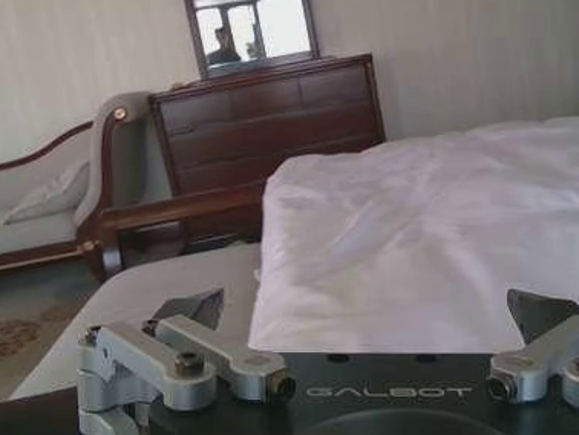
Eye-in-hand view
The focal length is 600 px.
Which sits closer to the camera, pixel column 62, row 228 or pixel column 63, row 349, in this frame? pixel column 63, row 349
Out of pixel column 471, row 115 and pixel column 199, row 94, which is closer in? pixel column 199, row 94
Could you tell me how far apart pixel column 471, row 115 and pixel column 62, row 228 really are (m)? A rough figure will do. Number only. 2.4
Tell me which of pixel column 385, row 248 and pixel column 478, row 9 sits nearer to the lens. pixel column 385, row 248
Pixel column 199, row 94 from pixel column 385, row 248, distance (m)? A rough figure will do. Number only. 2.4
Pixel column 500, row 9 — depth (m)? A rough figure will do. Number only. 3.4
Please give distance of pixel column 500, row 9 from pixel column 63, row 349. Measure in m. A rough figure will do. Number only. 3.2
